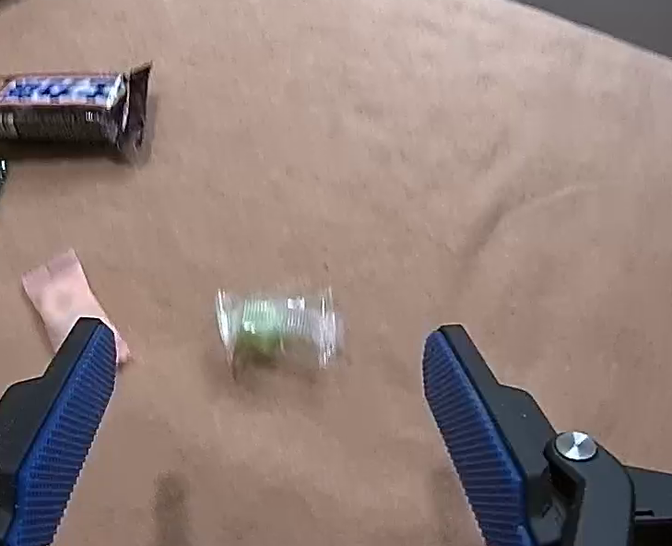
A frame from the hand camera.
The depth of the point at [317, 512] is 6.0 in.
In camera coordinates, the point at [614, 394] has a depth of 6.8 in.
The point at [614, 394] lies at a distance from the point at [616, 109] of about 5.4 in.
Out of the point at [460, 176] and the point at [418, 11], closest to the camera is the point at [460, 176].
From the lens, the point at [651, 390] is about 6.8 in away.
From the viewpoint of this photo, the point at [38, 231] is 7.5 in away.
